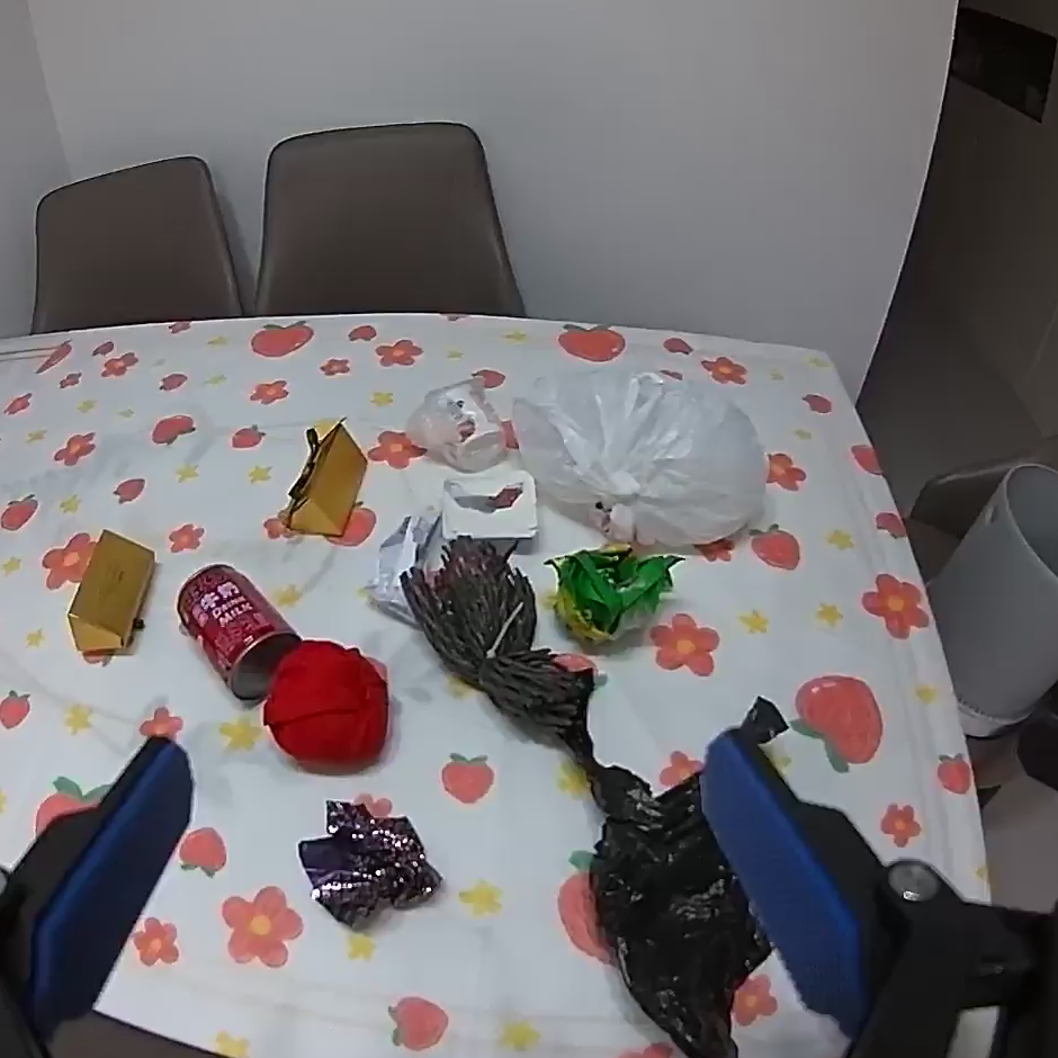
Which side of centre, left or right, is the only one the red crumpled ball is absent from?
right

To have a horizontal scan of the image reach the purple foil wrapper at column 370, row 863 only after the green wrapper at column 607, row 593, should it begin at the left or right edge?
right

To put the purple foil wrapper at column 370, row 863 dead centre, is aiming the camera a bit more to the right the correct fix?
no

If the red crumpled ball were knocked straight sideways toward the farther of the photo's left and right edges, which edge would it head for, left or right?
right

